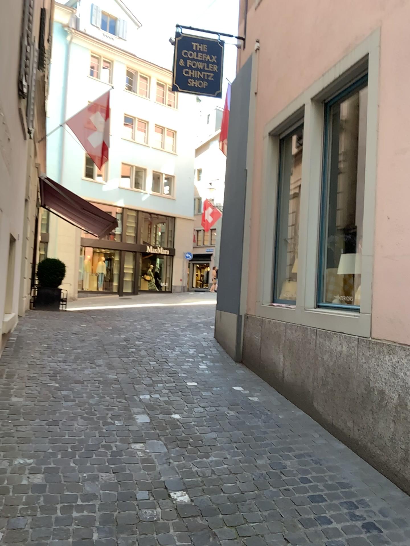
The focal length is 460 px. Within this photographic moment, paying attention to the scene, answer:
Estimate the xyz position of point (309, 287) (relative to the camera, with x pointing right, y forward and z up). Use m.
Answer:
(0.99, 4.35, -0.16)

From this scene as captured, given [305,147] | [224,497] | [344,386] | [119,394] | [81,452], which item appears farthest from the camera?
[305,147]

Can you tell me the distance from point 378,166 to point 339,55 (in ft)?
3.97

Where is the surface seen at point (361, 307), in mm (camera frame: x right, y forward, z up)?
(1185, 3490, -273)

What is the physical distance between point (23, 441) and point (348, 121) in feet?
12.9

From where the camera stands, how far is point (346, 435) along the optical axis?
3404 mm

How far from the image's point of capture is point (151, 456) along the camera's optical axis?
3.03 meters

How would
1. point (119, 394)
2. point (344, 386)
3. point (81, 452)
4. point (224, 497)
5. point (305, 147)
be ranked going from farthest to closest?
point (305, 147) > point (119, 394) > point (344, 386) > point (81, 452) > point (224, 497)

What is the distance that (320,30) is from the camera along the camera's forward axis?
4.30m

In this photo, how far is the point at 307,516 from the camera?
2.48m

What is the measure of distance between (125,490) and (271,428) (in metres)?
1.42

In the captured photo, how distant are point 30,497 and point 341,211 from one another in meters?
3.61

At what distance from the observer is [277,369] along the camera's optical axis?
4688 mm

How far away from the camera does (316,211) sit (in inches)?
171

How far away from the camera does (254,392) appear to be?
451 centimetres

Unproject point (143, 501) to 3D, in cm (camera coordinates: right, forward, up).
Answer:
(-35, 251, -127)

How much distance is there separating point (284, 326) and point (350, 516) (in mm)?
2295

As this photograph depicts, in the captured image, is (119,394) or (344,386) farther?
(119,394)

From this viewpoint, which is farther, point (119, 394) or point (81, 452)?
point (119, 394)

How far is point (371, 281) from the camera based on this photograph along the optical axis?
3277 millimetres

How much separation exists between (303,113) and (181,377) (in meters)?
3.00

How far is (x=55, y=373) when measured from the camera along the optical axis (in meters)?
4.55
